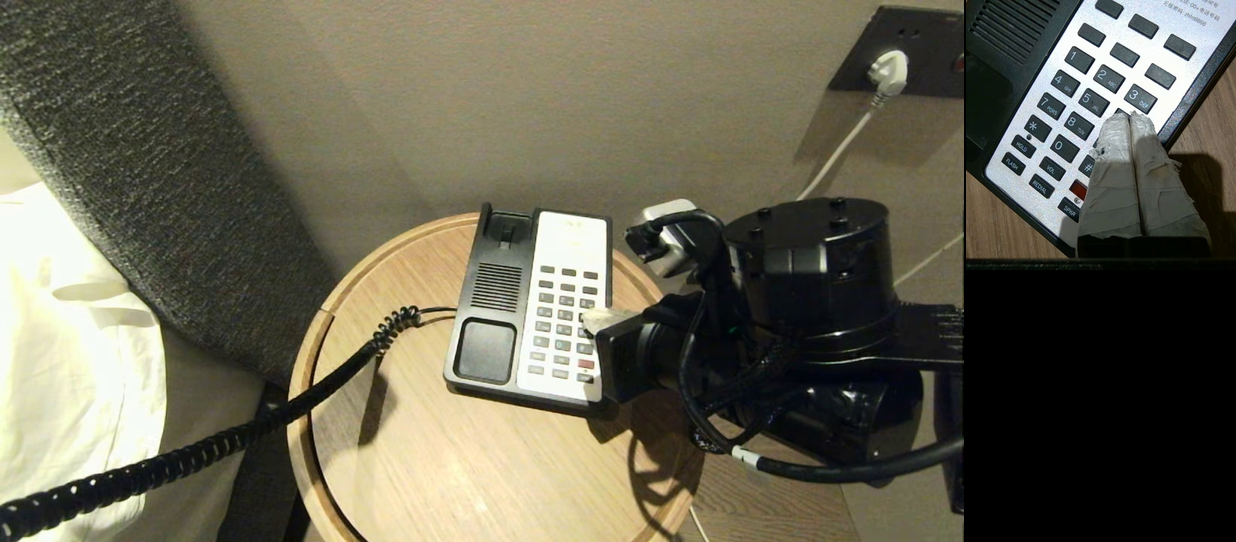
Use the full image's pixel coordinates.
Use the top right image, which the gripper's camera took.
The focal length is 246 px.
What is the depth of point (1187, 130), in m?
0.16
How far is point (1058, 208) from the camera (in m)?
0.13
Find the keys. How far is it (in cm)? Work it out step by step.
Pixel: (1091, 101)
Edges: (1082, 95), (1105, 110)
Size in the image = sqrt((1105 - 1082)^2 + (110 - 95)^2) = 27 px
Physical size ≈ 1.4 cm
Distance = focal length * physical size / size in the image = 246 * 1.4 / 27 = 12.8 cm
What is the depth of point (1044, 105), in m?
0.13
